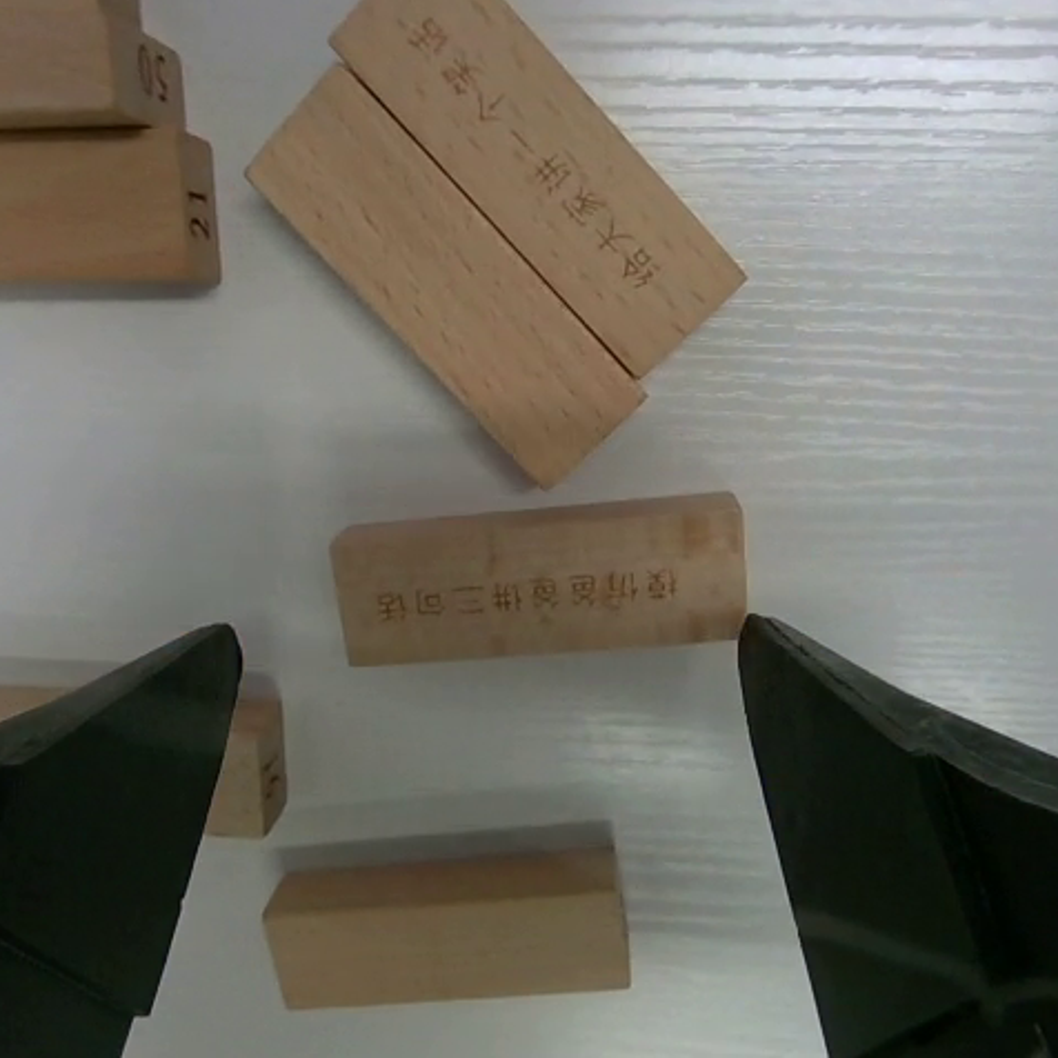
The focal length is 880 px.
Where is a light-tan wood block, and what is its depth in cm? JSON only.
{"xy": [343, 170], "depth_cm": 14.6}
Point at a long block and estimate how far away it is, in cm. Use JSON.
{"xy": [41, 207], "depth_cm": 15.2}
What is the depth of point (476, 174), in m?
0.144
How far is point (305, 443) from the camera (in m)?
0.172
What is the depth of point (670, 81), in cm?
15.0
